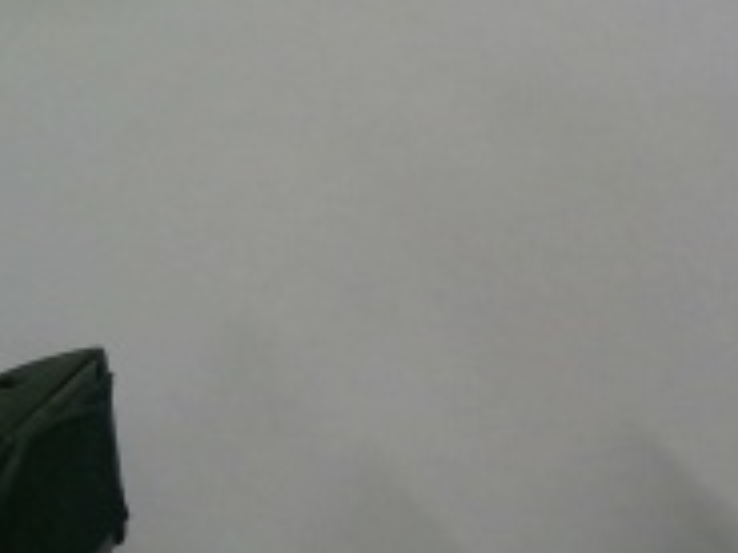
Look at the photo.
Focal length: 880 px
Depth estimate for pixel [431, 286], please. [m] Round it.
0.14
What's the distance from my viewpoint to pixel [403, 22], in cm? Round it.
18
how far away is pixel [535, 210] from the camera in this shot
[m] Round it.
0.15
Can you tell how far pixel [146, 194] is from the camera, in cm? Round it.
16
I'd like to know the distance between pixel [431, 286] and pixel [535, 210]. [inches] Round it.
1
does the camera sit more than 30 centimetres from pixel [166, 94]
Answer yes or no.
no
